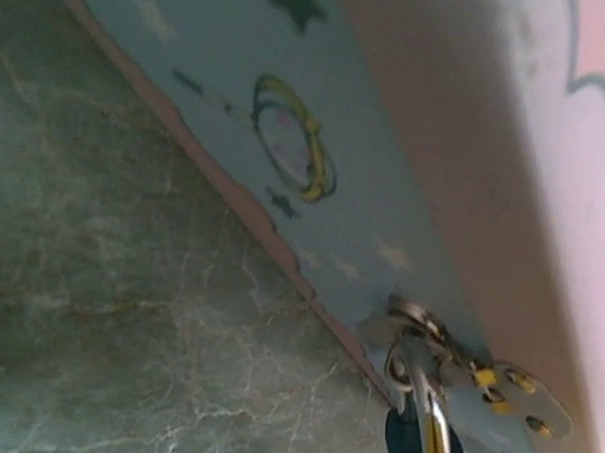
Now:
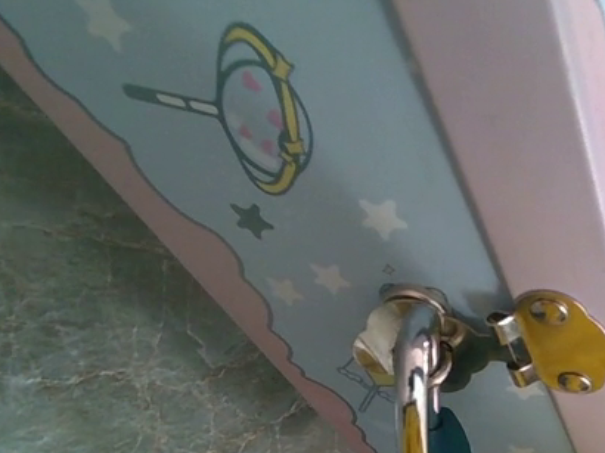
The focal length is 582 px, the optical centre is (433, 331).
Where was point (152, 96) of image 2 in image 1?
moved
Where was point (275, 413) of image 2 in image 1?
[314, 373]
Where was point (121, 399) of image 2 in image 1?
[157, 337]
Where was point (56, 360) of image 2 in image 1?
[91, 281]
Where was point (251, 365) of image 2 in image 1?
[301, 314]
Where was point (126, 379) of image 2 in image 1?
[166, 315]
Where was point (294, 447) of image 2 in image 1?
[325, 412]
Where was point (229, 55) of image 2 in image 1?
moved
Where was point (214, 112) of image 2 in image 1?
moved
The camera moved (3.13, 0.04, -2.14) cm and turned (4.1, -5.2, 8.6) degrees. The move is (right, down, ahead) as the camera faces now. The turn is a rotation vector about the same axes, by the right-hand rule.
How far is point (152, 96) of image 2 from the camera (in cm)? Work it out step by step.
Same point in image 1: it moved, so can't triangulate
Estimated depth ≈ 6.9 cm
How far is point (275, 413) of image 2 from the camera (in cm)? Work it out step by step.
Same point in image 1: (314, 373)
Lens distortion: small
Corrected for the turn = (314, 373) rotated by (-4.1, 5.2, -8.6) degrees = (378, 428)
Disparity in x = 378 − 275 = 103 px
Pixels from centre = 378 − 433 = -55 px
Depth = (focal length × move right − pixels from centre × move ahead) / disparity = (582 × 3.13 − (-55) × (-2.14)) / 103 = (1821.66 − 117.7) / 103 = 1703.96 / 103 = 16.5 cm
